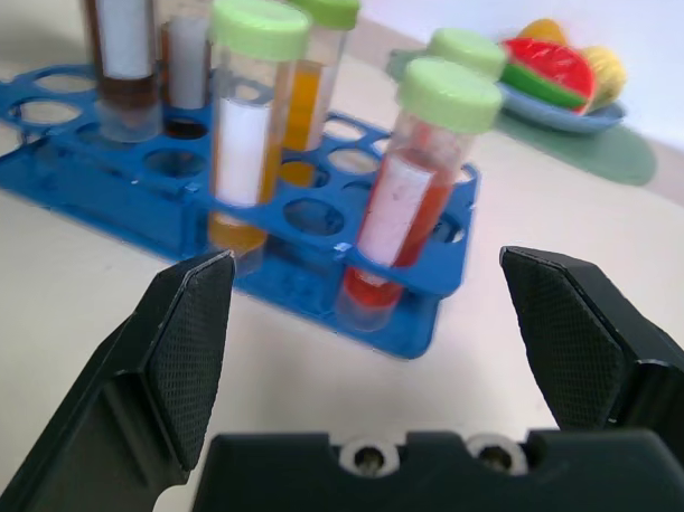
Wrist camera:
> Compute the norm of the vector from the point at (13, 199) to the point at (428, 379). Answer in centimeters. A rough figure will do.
about 22 centimeters
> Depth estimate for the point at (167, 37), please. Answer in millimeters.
about 221 millimeters
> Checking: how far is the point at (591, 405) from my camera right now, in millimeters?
about 71 millimeters
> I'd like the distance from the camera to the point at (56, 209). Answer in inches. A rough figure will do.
about 8 inches
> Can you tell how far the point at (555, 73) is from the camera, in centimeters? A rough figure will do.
about 48 centimeters
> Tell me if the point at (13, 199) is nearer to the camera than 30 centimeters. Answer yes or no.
yes
